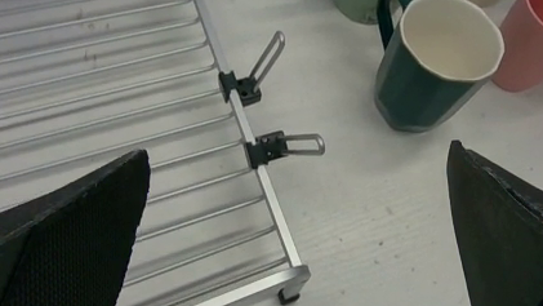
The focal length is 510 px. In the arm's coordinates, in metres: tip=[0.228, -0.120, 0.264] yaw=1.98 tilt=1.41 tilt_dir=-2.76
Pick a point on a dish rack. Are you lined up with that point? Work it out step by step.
Dish rack: pixel (63, 51)
Going straight down, the gripper lands at: (258, 295)
Error right in the picture ≈ -0.180 m
Error up in the picture ≈ 0.214 m
Picture right, in the arm's axes = (cos(yaw), sin(yaw)) = (cos(1.98), sin(1.98)) = (-0.398, 0.917)
Picture up, in the arm's axes = (-sin(yaw), cos(yaw)) = (-0.917, -0.398)
Move = error right · picture right + error up · picture up = -0.180 · (-0.398, 0.917) + 0.214 · (-0.917, -0.398) = (-0.125, -0.250) m
Goal = tip + move = (0.228, -0.120) + (-0.125, -0.250) = (0.103, -0.370) m
Distance to move = √((-0.125)² + (-0.250)²) = 0.280 m
Lined up (within 0.02 m)? 0.280 ≥ 0.02, so no
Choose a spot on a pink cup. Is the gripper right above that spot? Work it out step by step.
Pink cup: pixel (539, 47)
Going straight down, the gripper lands at: (258, 295)
Error right in the picture ≈ 0.228 m
Error up in the picture ≈ 0.211 m
Picture right, in the arm's axes = (cos(yaw), sin(yaw)) = (cos(1.98), sin(1.98)) = (-0.398, 0.917)
Picture up, in the arm's axes = (-sin(yaw), cos(yaw)) = (-0.917, -0.398)
Move = error right · picture right + error up · picture up = 0.228 · (-0.398, 0.917) + 0.211 · (-0.917, -0.398) = (-0.284, 0.125) m
Goal = tip + move = (0.228, -0.120) + (-0.284, 0.125) = (-0.056, 0.005) m
Distance to move = √((-0.284)² + 0.125²) = 0.310 m
Lined up (within 0.02 m)? 0.310 ≥ 0.02, so no
